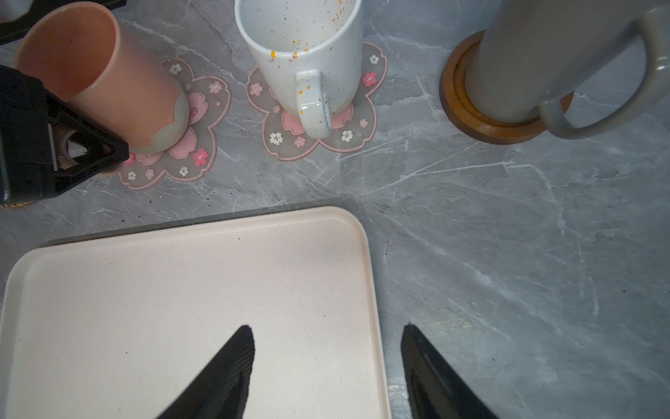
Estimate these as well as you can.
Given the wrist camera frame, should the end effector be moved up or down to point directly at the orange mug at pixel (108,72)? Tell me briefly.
Up, in its own frame.

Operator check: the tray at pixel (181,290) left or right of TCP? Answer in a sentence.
I'd say left.

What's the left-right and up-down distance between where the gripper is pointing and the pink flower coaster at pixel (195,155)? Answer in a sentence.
Shift it 141 mm left and 14 mm up.

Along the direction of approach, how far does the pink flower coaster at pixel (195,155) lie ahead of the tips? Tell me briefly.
Around 193 mm forward.

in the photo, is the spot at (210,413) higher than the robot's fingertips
No.

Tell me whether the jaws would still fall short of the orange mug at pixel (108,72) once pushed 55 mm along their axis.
yes

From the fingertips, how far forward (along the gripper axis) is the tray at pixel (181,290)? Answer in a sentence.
That'd be 111 mm.

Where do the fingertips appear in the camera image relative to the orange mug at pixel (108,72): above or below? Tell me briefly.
The fingertips appear below the orange mug at pixel (108,72) in the camera image.

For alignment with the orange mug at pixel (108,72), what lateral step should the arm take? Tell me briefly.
Should be 157 mm left.

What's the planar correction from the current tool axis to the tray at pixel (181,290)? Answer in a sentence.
You'd move 140 mm left and 89 mm down.

